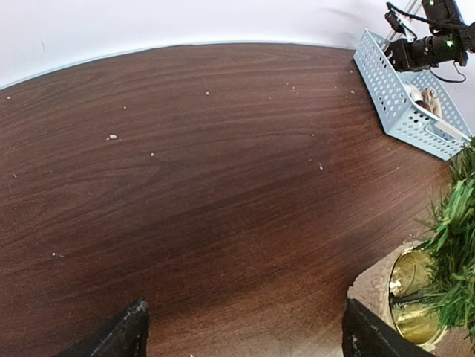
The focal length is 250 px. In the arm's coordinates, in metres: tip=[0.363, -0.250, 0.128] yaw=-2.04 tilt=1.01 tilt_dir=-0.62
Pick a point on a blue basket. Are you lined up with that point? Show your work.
Blue basket: at (406, 122)
Where the gripper would land, going straight down: (214, 322)
Offset right in the image: about 0.283 m
Offset up in the image: about 0.269 m
Image right, in the arm's axes = (cos(yaw), sin(yaw)) = (cos(-2.04), sin(-2.04)) = (-0.452, -0.892)
Image up, in the arm's axes = (-sin(yaw), cos(yaw)) = (0.892, -0.452)
Move = offset right * image right + offset up * image up = 0.283 * (-0.452, -0.892) + 0.269 * (0.892, -0.452) = (0.112, -0.374) m
New position = tip + move = (0.363, -0.250) + (0.112, -0.374) = (0.475, -0.624) m
Distance to move = sqrt(0.112^2 + (-0.374)^2) = 0.390 m
Lined up (within 0.02 m)? 0.390 >= 0.02, so no
